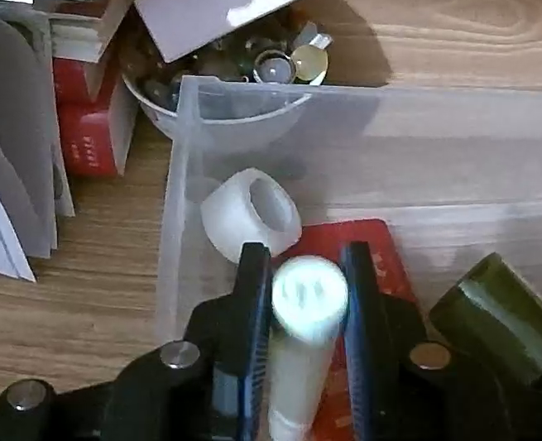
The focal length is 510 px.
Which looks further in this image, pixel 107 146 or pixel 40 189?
pixel 107 146

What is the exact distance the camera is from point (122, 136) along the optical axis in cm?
25.3

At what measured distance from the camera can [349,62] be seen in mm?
322

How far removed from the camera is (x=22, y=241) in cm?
20.2

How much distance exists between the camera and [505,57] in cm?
32.3

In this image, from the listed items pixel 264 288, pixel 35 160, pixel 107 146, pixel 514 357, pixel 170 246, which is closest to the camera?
pixel 264 288

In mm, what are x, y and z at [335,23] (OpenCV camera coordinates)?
(40, -123, 300)

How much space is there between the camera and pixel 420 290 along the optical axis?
0.766ft

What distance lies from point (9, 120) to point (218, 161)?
9.8 cm

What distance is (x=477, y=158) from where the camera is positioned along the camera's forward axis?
0.789 ft

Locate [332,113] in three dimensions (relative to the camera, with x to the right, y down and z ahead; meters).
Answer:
(0.026, -0.046, 0.215)

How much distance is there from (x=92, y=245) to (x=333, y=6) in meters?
0.20

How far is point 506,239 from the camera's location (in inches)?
10.03

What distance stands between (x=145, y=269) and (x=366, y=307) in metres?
0.16

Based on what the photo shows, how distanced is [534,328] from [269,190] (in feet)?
0.41

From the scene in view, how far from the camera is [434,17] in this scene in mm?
298

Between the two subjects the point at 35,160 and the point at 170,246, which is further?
the point at 35,160
